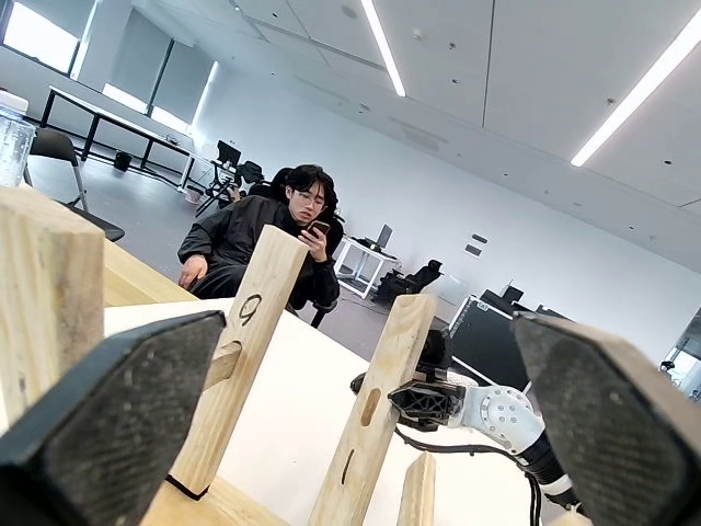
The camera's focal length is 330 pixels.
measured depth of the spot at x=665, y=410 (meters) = 0.05
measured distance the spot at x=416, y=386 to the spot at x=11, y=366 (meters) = 0.24
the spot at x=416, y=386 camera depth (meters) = 0.27
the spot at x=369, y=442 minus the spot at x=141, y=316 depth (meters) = -0.22
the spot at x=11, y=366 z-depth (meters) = 0.13
